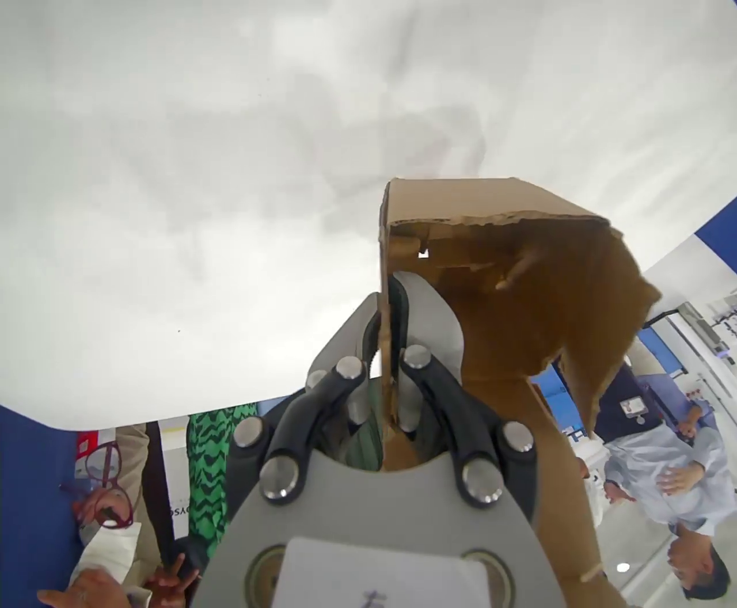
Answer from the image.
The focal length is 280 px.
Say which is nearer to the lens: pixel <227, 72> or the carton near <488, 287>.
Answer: pixel <227, 72>
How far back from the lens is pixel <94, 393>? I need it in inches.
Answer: 11.1 in
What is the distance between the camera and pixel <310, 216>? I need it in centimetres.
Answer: 19.3 cm
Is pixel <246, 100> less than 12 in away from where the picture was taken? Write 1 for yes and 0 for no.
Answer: 1
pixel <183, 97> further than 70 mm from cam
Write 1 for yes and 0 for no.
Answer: 1
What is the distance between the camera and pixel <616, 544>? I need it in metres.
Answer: 3.242 m
